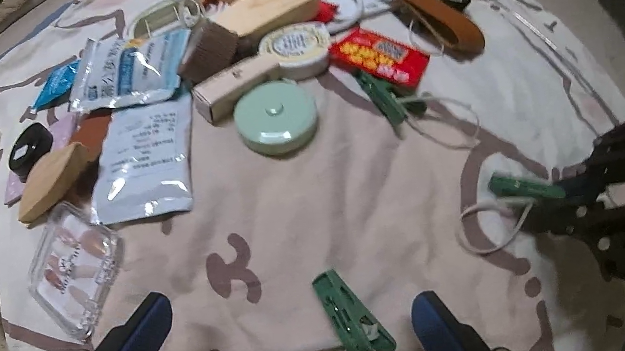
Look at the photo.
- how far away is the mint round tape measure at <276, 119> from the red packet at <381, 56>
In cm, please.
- 8 cm
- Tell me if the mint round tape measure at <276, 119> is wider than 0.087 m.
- No
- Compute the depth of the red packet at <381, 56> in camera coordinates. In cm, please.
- 16 cm
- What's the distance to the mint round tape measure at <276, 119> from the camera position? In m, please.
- 0.15 m
